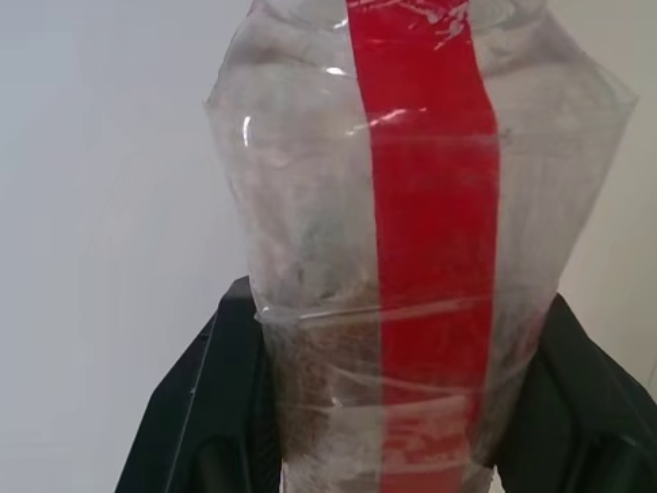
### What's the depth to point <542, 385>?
65 millimetres.

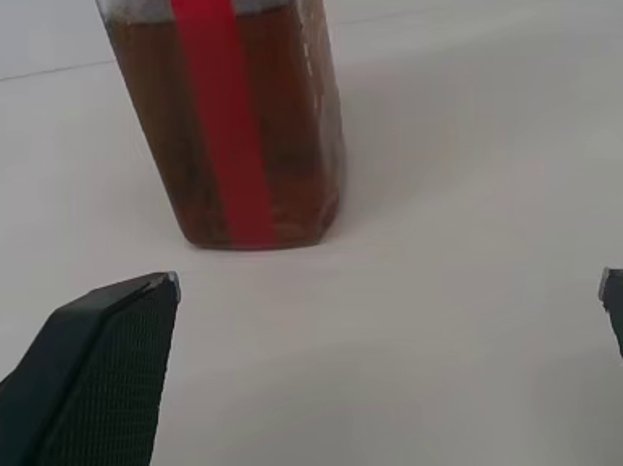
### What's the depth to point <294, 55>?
143 millimetres.

